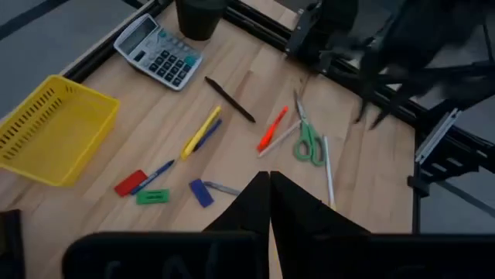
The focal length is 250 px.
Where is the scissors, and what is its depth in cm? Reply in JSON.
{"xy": [310, 139], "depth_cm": 54.8}
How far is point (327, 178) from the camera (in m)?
0.525
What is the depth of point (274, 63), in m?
0.630
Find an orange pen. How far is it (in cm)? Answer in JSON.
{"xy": [267, 138], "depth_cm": 51.5}
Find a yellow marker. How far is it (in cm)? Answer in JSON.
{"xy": [193, 140], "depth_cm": 46.0}
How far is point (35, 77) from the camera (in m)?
1.275
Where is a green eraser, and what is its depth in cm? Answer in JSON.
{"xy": [157, 196], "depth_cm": 40.2}
